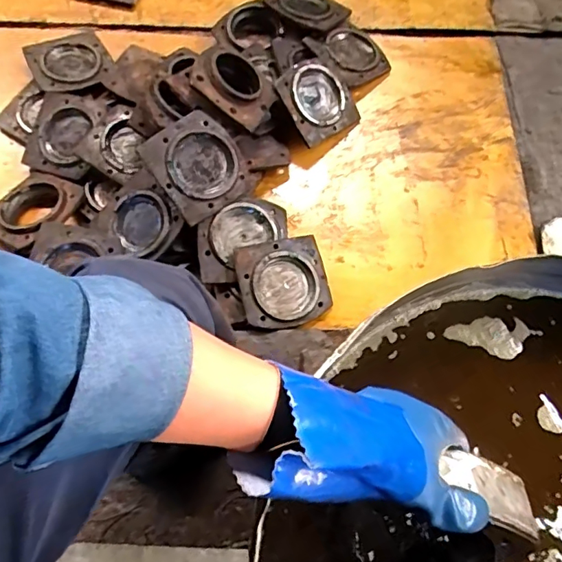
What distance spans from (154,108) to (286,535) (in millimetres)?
653

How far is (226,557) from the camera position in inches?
26.76

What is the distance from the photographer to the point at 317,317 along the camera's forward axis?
83.1 centimetres

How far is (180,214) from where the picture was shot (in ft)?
2.66

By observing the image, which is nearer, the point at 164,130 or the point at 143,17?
the point at 164,130

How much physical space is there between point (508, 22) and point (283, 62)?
1.788 feet

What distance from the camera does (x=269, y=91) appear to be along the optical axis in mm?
911

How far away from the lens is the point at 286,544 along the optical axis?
1.485 feet

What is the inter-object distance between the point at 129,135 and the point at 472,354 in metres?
0.69

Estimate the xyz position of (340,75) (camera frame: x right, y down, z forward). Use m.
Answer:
(0.120, -0.414, 1.013)

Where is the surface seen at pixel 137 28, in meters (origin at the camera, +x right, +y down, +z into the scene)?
(-0.316, -0.554, 1.102)

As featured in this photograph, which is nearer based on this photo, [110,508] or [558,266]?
[558,266]

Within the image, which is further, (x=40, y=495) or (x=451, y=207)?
(x=451, y=207)

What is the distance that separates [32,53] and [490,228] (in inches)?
39.70

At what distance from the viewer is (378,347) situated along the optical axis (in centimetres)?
51.9

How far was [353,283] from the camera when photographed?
0.88 meters

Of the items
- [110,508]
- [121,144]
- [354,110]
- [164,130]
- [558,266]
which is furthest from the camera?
[354,110]

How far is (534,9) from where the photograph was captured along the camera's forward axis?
1.16m

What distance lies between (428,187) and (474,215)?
10.0cm

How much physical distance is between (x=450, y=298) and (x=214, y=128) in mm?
494

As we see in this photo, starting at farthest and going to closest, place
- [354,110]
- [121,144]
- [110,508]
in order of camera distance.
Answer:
[354,110]
[121,144]
[110,508]

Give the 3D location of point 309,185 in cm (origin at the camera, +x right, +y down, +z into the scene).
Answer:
(5.3, -17.9, 93.9)

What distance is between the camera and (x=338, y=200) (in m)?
0.93
